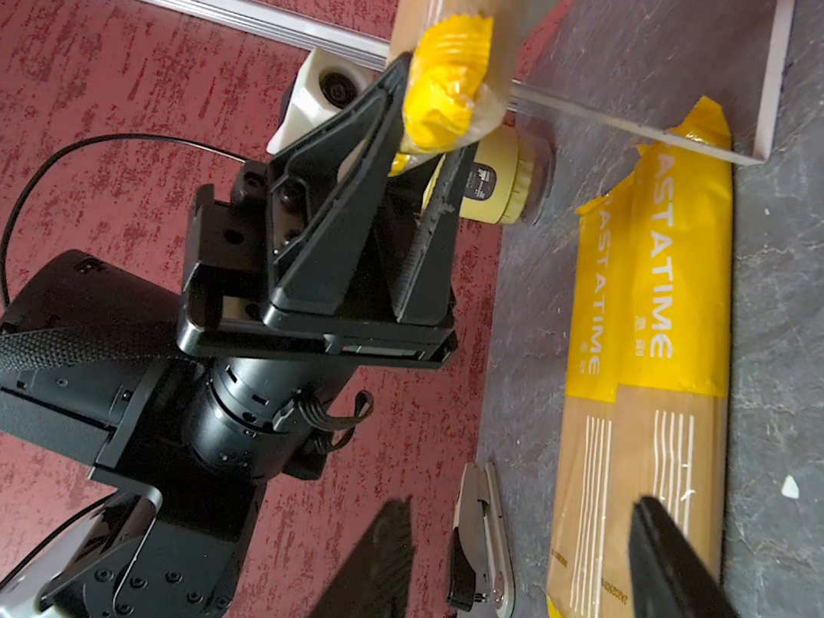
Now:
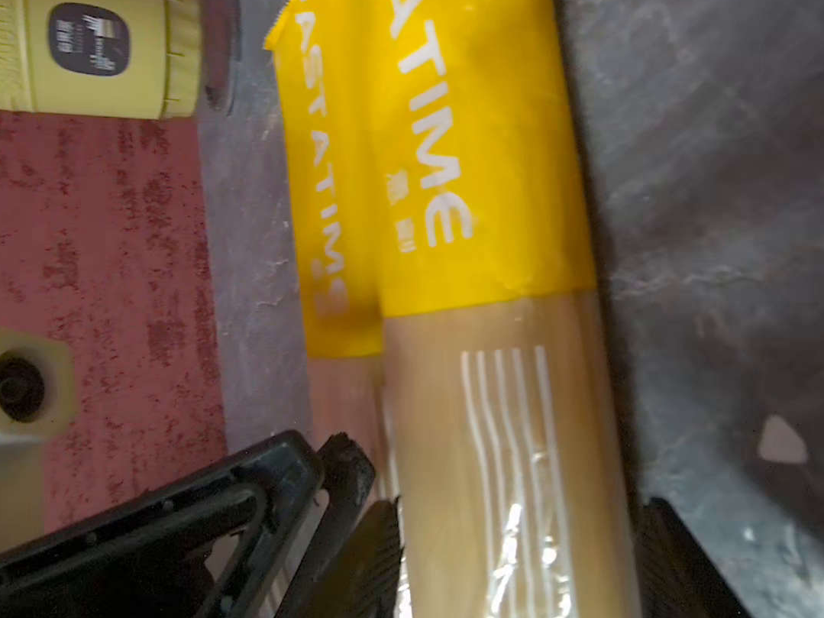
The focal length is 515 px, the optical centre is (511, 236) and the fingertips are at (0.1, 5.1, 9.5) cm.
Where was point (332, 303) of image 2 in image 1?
[589, 369]
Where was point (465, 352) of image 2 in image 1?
[657, 410]
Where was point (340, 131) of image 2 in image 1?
[613, 282]
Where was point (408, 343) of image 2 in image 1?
[629, 399]
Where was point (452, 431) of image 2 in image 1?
[644, 445]
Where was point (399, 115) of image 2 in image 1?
[647, 291]
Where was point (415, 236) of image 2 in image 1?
[644, 349]
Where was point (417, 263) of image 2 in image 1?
[642, 362]
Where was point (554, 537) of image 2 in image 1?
[683, 504]
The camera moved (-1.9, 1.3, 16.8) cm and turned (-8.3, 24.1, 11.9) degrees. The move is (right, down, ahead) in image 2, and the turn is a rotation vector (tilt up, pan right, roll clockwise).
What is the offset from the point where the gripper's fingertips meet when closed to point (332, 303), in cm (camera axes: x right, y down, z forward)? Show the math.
Match in image 1: (589, 369)
Lens distortion: small
With the camera's turn undone = (589, 369) rotated by (8.3, -24.1, -11.9) degrees = (389, 297)
Disparity in x = 389 − 332 = 57 px
Pixels from centre = 389 − 511 = -122 px
Depth = (focal length × move right − pixels from centre × move ahead) / disparity = (515 × (-1.9) − (-122) × 16.8) / 57 = (-978.5 − (-2049.6)) / 57 = 1071.1 / 57 = 18.8 cm
Right of the camera = (x − centre x) × depth / focal length = (332 − 511) × 18.8 / 515 = -6.5 cm
Down from the camera = (y − centre y) × depth / focal length = (303 − 236) × 18.8 / 515 = 2.4 cm
From the fingertips = (right, down, depth) − fingertips = (-6.5, 2.4, 18.8) − (0.1, 5.1, 9.5) = (-6.6, -2.7, 9.3) cm
Between the fingers? no
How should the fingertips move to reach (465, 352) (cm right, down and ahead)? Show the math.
Match in image 1: (657, 410)
Lens distortion: small, but non-square pixels can throw off triangulation
Depth ≈ 12.9 cm
Right of the camera ≈ -1.1 cm
Down from the camera ≈ 2.7 cm
From the fingertips = (right, down, depth) − fingertips = (-1.1, 2.7, 12.9) − (0.1, 5.1, 9.5) = (-1.2, -2.4, 3.4) cm
Between the fingers? no
